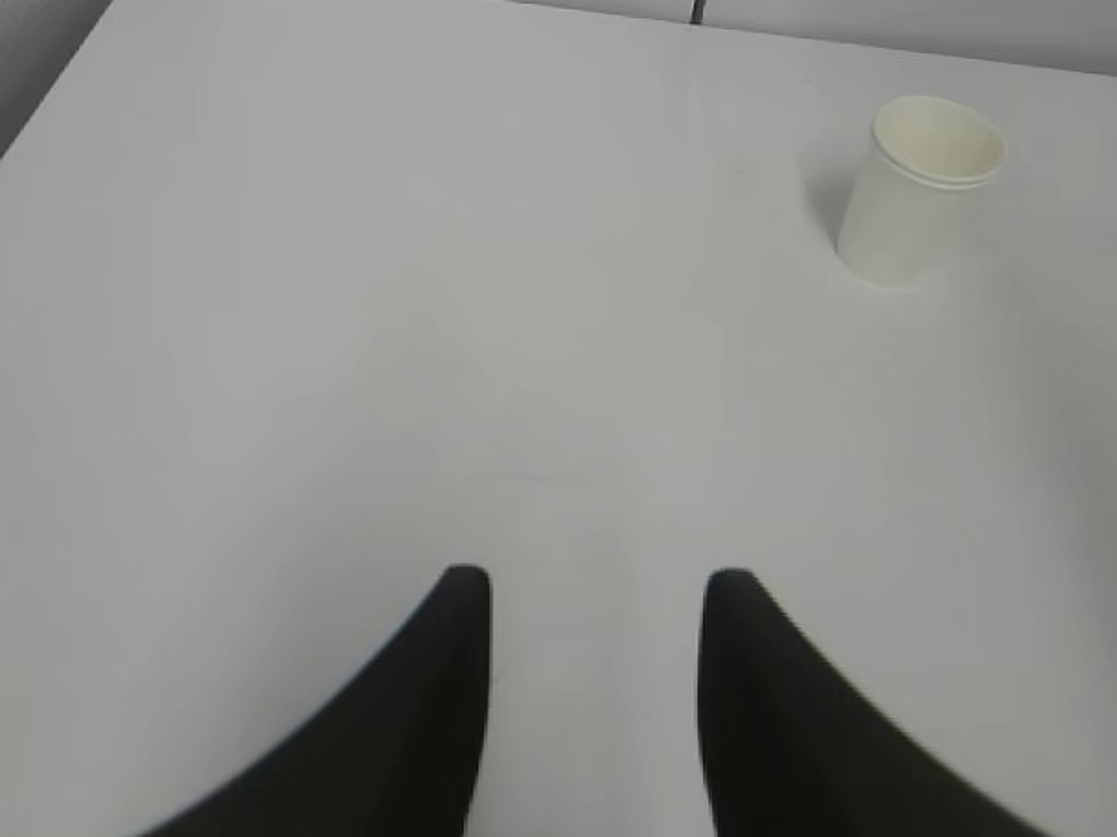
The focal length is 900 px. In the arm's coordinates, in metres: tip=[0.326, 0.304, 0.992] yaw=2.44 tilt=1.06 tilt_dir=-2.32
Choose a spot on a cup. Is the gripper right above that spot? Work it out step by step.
Cup: at (917, 188)
Spot straight below the gripper: below the image
Gap right in the image ≈ 0.176 m
Gap up in the image ≈ 0.314 m
Image right, in the arm's axes = (cos(yaw), sin(yaw)) = (cos(2.44), sin(2.44)) = (-0.764, 0.645)
Image up, in the arm's axes = (-sin(yaw), cos(yaw)) = (-0.645, -0.764)
Move = gap right × image right + gap up × image up = 0.176 × (-0.764, 0.645) + 0.314 × (-0.645, -0.764) = (-0.337, -0.126) m
Goal = tip + move = (0.326, 0.304) + (-0.337, -0.126) = (-0.011, 0.178) m
Length of the move = √((-0.337)² + (-0.126)²) = 0.360 m
Lined up (within 0.02 m)? 0.360 ≥ 0.02, so no
